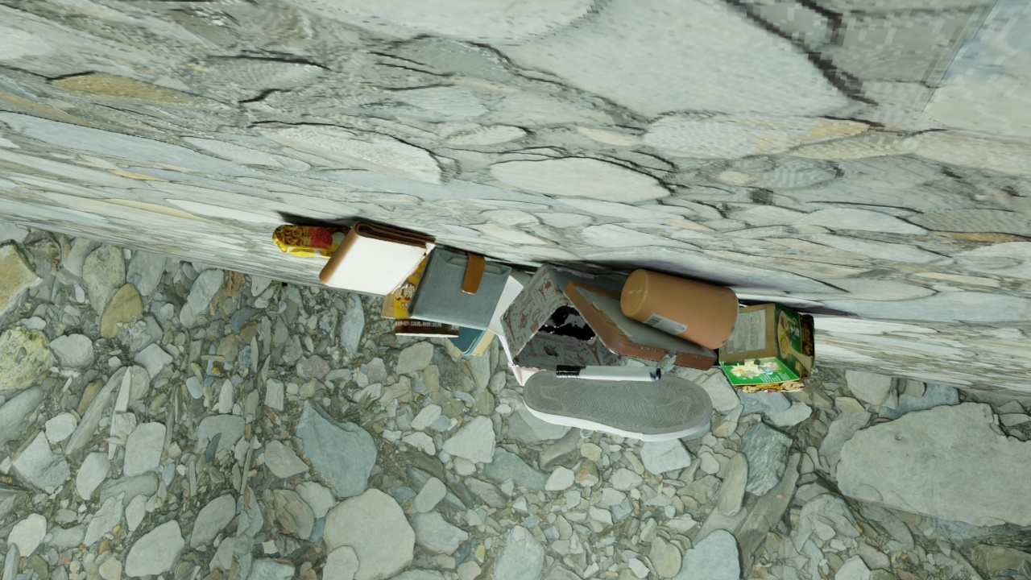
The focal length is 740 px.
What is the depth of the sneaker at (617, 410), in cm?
96.8
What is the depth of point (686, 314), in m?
0.839
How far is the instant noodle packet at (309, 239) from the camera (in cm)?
98.0
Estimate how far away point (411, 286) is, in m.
1.017
